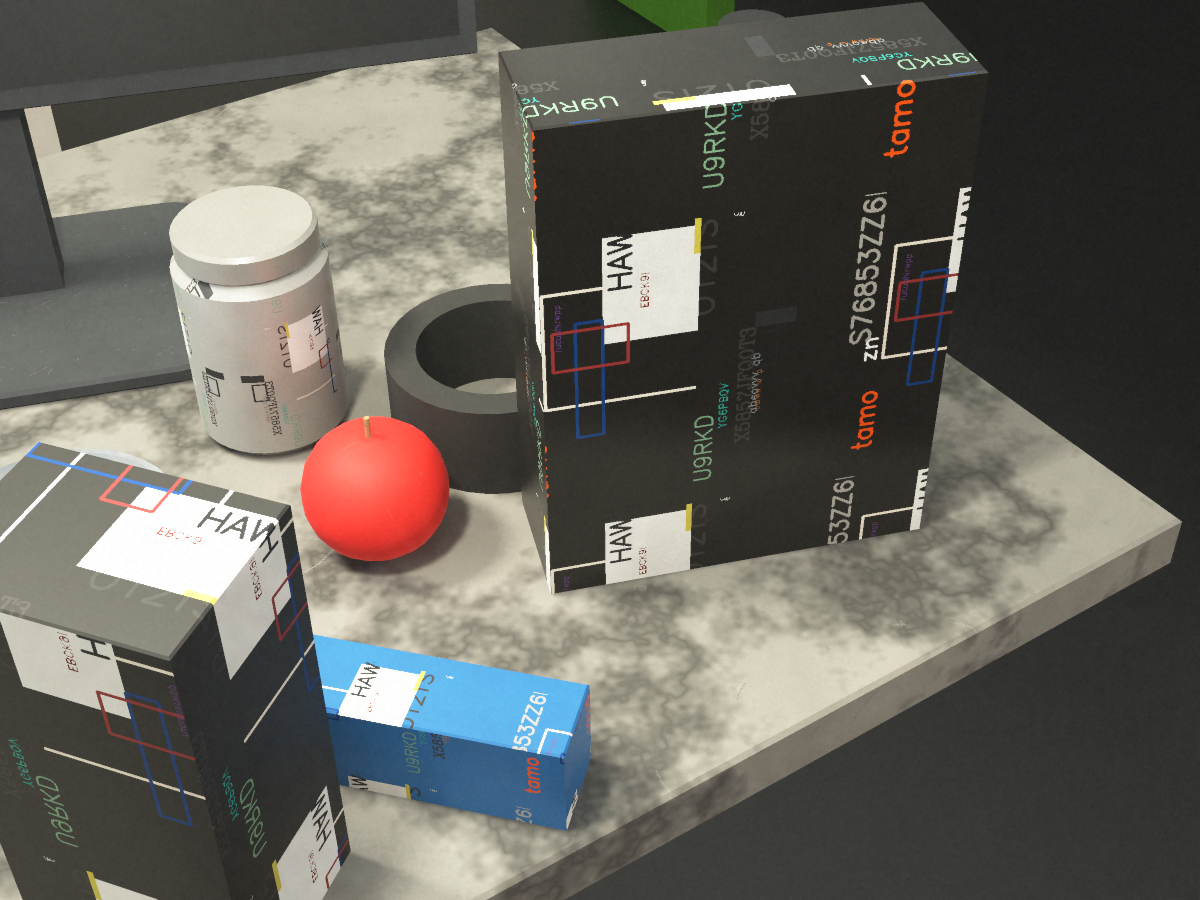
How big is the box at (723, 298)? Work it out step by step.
Physical size ~ 18.0 cm
Edges: (512, 310), (955, 286)
Size in the image = sqrt((955 - 512)**2 + (310 - 286)**2) = 444 px
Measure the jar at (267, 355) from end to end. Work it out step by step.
Physical size ~ 12.8 cm
Edges: (234, 187), (287, 452)
Size in the image = sqrt((287 - 234)**2 + (452 - 187)**2) = 270 px
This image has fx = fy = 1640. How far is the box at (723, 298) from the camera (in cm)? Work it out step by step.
Depth = focal length * physical size / size in the image = 1640 * 18.0 / 444 = 66.5 cm
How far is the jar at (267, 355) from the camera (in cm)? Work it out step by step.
Depth = focal length * physical size / size in the image = 1640 * 12.8 / 270 = 77.7 cm
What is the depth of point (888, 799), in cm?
170.3
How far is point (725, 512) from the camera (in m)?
0.717
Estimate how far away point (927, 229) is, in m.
0.647
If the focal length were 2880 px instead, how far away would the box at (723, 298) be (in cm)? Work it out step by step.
Depth = focal length * physical size / size in the image = 2880 * 18.0 / 444 = 116.8 cm
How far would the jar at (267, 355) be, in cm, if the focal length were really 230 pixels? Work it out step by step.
Depth = focal length * physical size / size in the image = 230 * 12.8 / 270 = 10.9 cm
